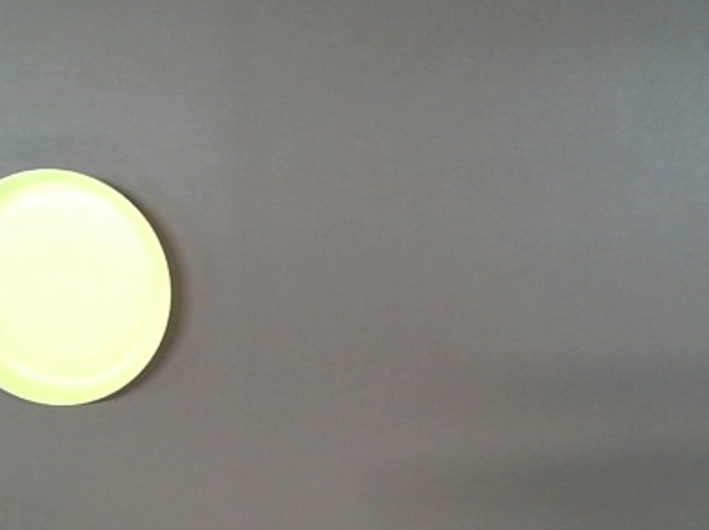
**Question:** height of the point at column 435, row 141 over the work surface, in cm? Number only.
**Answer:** 0.0

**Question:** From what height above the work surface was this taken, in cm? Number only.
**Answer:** 56.4

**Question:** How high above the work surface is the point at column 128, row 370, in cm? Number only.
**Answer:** 1.5

